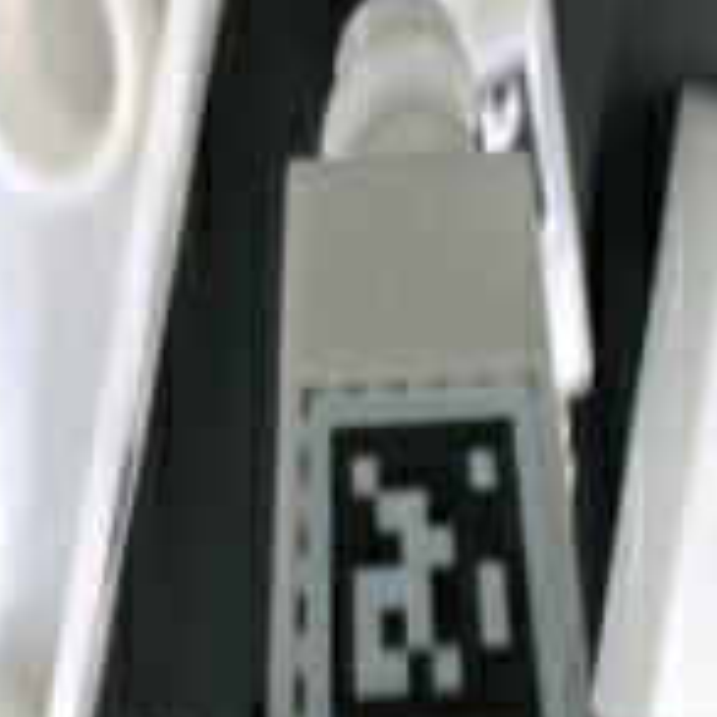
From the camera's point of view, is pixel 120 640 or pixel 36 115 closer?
pixel 36 115

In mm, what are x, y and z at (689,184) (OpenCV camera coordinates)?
(76, -22, 177)

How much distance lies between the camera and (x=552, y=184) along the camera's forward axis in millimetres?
155

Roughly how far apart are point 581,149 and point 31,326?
0.433 feet

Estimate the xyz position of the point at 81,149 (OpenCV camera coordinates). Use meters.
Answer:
(-0.057, -0.024, 0.161)

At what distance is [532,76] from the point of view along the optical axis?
15.1 centimetres

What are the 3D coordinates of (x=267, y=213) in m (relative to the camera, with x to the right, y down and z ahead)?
(-0.022, -0.019, 0.184)

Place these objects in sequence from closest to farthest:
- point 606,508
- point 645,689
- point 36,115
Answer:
point 36,115 → point 645,689 → point 606,508

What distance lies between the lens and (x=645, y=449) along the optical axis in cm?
19.1

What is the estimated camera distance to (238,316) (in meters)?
0.189

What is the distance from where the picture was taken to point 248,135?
0.181m

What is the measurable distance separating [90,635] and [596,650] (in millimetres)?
130

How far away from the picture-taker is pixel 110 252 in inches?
7.18

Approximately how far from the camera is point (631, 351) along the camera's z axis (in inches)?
7.67

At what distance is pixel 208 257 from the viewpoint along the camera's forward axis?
18.6 cm

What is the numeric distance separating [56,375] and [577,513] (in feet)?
0.434

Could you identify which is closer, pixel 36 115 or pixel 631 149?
pixel 36 115

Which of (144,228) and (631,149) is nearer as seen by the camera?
(144,228)

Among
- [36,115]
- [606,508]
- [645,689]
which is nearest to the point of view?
[36,115]

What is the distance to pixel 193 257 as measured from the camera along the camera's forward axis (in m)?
0.186

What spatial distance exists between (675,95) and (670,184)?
1.2 cm

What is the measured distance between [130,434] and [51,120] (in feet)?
0.131
